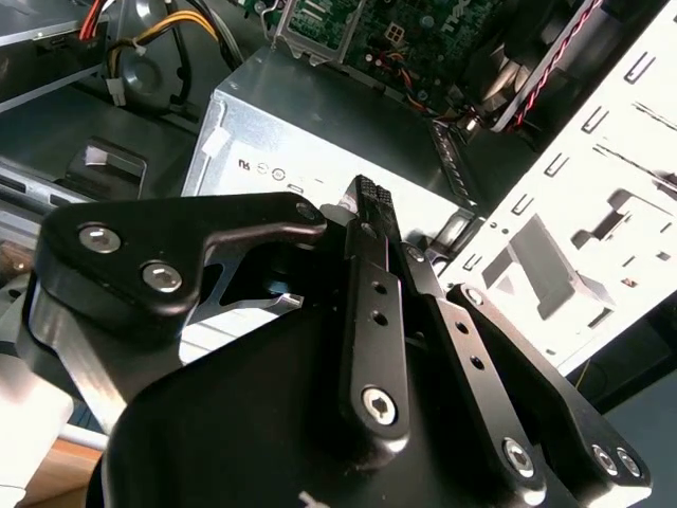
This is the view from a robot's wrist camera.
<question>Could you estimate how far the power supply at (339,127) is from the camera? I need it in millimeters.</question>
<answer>218</answer>
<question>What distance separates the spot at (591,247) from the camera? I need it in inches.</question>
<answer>15.4</answer>
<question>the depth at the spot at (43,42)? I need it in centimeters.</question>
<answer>23.9</answer>
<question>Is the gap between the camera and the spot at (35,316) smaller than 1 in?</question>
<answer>No.</answer>
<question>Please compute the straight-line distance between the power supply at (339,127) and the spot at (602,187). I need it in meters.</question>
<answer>0.276</answer>
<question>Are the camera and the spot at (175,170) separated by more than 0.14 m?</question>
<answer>Yes.</answer>
